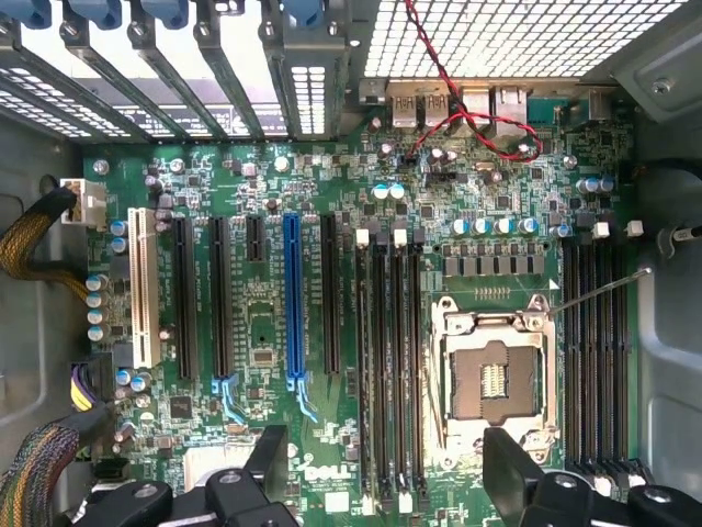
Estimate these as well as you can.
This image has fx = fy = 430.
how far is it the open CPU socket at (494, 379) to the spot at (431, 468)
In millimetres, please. It comes to 64 mm.
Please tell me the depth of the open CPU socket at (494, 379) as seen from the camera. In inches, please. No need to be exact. Estimated at 10 in.
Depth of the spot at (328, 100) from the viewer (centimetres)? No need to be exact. Looks like 19 cm.
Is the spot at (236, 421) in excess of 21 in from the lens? no
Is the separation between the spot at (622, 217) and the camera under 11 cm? no
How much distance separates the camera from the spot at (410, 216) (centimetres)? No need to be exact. The spot at (410, 216) sits about 25 cm away.
